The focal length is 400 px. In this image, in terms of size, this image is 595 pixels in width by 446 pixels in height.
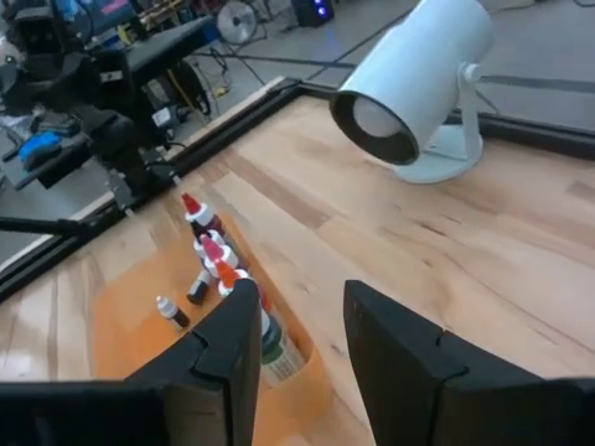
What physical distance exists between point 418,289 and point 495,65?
2.486m

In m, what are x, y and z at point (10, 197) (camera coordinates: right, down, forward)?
(-3.121, -0.278, 4.121)

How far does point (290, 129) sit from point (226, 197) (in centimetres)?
18.6

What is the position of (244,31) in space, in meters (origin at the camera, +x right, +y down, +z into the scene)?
(-0.646, -2.332, 4.874)

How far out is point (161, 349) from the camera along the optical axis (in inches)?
17.14

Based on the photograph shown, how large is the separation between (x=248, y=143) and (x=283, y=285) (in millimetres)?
391

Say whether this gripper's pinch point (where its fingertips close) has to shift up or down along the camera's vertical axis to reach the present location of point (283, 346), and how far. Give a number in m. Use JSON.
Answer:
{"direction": "down", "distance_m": 0.070}

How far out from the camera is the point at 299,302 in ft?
1.357

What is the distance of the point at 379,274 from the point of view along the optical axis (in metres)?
0.400

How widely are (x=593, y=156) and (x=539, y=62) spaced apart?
88.76 inches

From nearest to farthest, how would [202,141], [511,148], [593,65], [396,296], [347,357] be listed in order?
[347,357] → [396,296] → [511,148] → [202,141] → [593,65]

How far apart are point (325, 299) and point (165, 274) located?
202 mm

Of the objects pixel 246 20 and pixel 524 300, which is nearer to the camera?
pixel 524 300

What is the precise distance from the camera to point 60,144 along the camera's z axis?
1.094 metres

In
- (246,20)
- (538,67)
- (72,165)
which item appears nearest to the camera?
(72,165)

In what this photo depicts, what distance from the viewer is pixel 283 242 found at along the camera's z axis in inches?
19.51

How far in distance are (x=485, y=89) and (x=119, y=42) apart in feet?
6.173

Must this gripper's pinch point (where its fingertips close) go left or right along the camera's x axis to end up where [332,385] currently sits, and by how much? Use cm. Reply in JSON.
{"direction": "right", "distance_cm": 2.7}

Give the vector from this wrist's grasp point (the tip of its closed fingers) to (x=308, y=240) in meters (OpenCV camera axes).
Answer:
(0.010, 0.002, 0.369)

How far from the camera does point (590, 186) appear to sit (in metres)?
0.381

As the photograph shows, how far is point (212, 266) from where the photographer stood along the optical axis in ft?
1.146

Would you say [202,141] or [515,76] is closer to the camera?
[202,141]

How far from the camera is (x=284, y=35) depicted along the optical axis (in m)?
4.801

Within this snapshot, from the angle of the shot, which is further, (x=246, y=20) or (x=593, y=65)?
(x=246, y=20)

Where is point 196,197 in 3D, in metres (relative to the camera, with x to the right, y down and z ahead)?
(-0.172, -0.043, 0.676)

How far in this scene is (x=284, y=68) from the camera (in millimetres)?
3804

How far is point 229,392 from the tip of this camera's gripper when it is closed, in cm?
5.1
